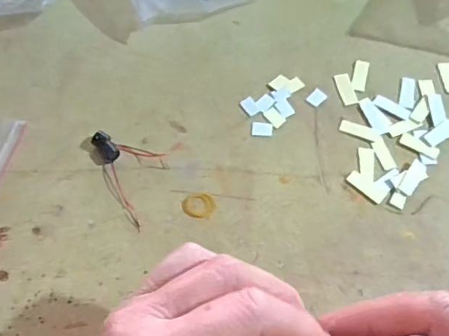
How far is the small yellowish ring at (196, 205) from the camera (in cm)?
33.1
